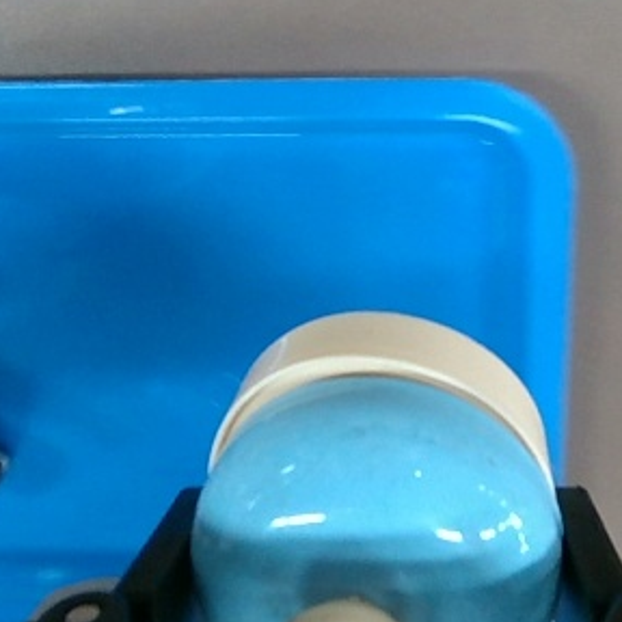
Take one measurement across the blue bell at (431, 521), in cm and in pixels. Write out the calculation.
Real span ~ 5.5 cm
Edge pixels: (195, 521), (562, 521)
Span in the image = 562 - 195 = 367 px
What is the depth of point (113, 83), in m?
0.285
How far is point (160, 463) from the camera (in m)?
0.359
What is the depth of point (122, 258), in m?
0.331
